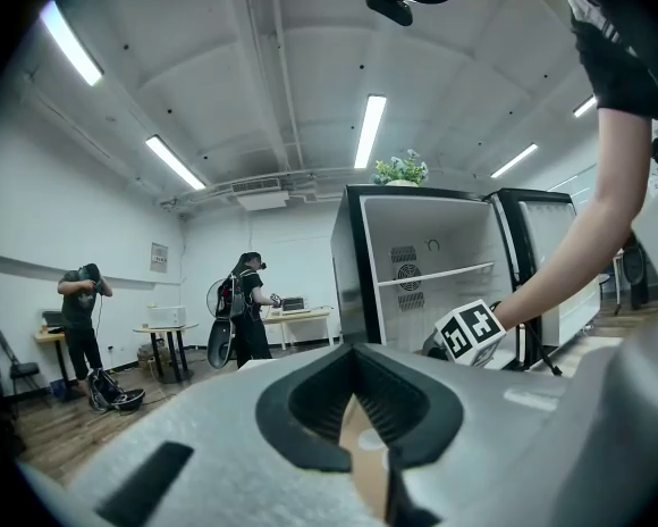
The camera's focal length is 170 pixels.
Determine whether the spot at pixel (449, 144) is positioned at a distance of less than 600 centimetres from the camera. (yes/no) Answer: yes
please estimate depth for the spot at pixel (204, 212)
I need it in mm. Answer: ~3606 millimetres
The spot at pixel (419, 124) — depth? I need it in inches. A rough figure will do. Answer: ~93 inches
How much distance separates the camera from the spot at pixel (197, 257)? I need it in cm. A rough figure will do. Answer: ~346 centimetres
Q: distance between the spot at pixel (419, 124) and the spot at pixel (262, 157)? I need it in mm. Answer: ~2933 millimetres
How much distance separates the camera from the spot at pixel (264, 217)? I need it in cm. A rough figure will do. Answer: ~367 centimetres
